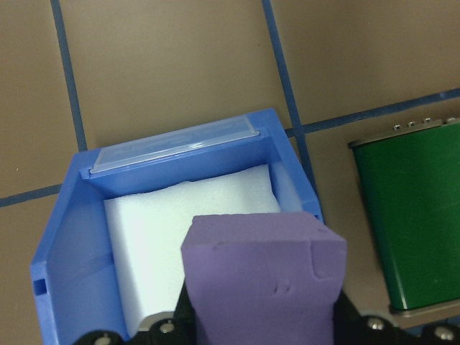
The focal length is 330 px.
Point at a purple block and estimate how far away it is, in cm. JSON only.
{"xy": [266, 272], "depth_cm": 12.3}
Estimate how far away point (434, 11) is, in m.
0.37
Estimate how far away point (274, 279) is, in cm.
12.4
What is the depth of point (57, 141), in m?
0.36
